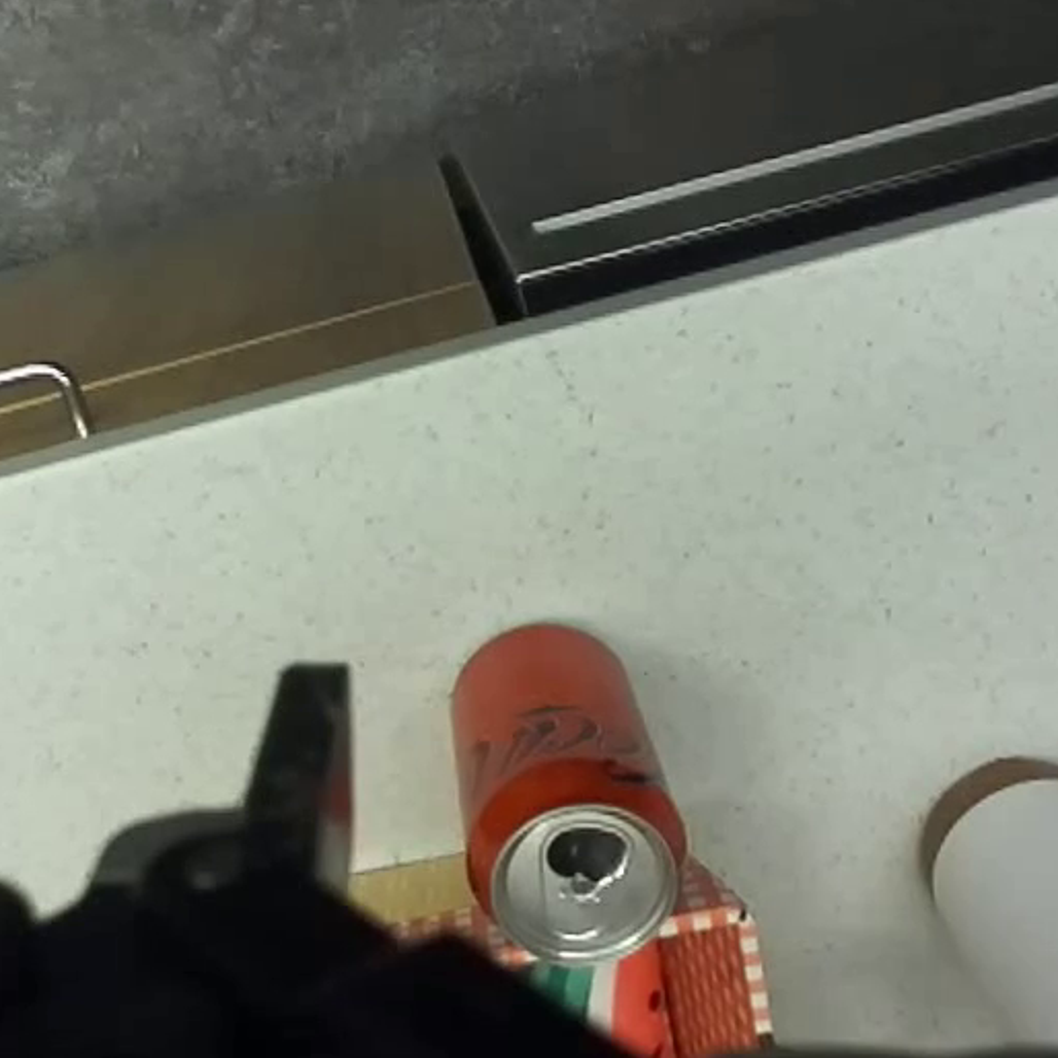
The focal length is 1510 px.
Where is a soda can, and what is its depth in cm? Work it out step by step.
Location: (571, 812)
Opposite edges: (466, 830), (652, 759)
Span in the image = sqrt((652 - 466)^2 + (830 - 759)^2) = 199 px
True span ≈ 6.0 cm
Distance = focal length * true span / span in the image = 1510 * 6.0 / 199 = 45.5 cm
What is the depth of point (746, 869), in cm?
58.1
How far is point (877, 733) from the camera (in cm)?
56.3
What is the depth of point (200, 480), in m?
0.522
